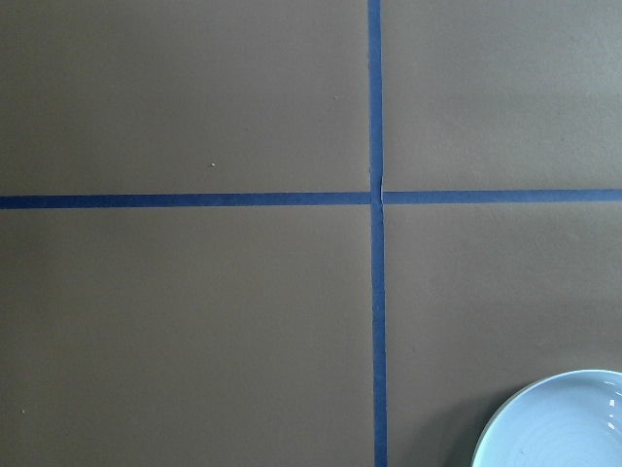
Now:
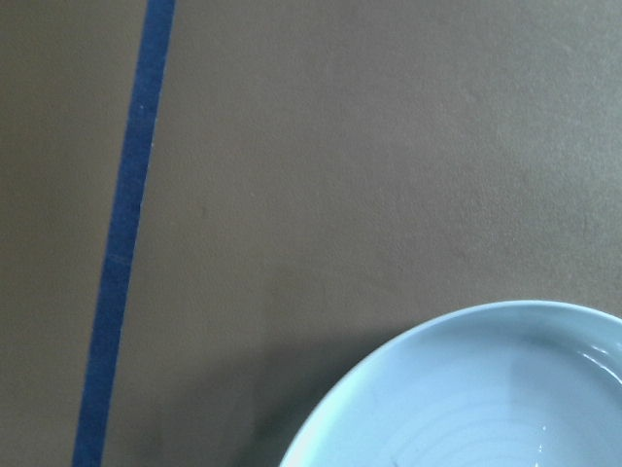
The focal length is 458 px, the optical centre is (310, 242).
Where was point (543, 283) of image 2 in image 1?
[580, 354]
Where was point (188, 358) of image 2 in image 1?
[417, 416]
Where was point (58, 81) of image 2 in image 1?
[341, 302]
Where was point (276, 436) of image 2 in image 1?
[462, 446]
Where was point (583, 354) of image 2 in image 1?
[604, 388]
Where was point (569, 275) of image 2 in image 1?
[592, 348]
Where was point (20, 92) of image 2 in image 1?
[326, 311]
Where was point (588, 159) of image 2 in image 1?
[594, 289]
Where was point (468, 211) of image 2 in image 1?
[537, 326]
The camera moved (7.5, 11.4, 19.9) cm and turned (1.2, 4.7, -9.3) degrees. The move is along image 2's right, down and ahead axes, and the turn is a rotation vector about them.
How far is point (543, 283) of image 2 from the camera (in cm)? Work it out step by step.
Same point in image 1: (580, 354)
Lens distortion: small
With the camera's turn undone = (580, 354) rotated by (-1.2, -4.7, 9.3) degrees = (512, 397)
Disparity in y = 397 − 283 = 114 px
Pixels from centre = 397 − 242 = 155 px
Depth = (focal length × move down − pixels from centre × move ahead) / disparity = (458 × 11.4 − 155 × 19.9) / 114 = (5221.2 − 3084.5) / 114 = 2136.7 / 114 = 18.7 cm
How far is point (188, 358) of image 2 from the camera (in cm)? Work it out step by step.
Same point in image 1: (417, 416)
Lens distortion: small
With the camera's turn undone = (417, 416) rotated by (-1.2, -4.7, 9.3) degrees = (349, 437)
Disparity in x = 349 − 188 = 161 px
Pixels from centre = 349 − 310 = 39 px
Depth = (focal length × move right − pixels from centre × move ahead) / disparity = (458 × 7.5 − 39 × 19.9) / 161 = (3435 − 776.1) / 161 = 2658.9 / 161 = 16.5 cm
